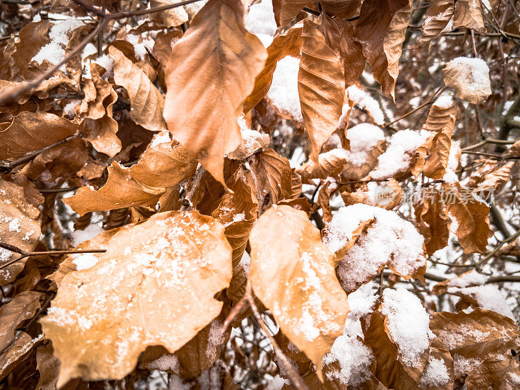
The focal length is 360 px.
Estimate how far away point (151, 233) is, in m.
0.155
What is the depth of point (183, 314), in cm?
13.2
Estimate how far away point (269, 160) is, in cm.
20.3
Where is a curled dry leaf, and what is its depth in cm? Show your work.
Location: (138, 292)
Opposite edges: (58, 358), (222, 231)
Span in pixels = sqrt((222 - 58)^2 + (358 - 231)^2) = 207 px
Actual span ≈ 7.8 cm
Depth = focal length * actual span / span in pixels = 360 * 7.8 / 207 = 13.6 cm
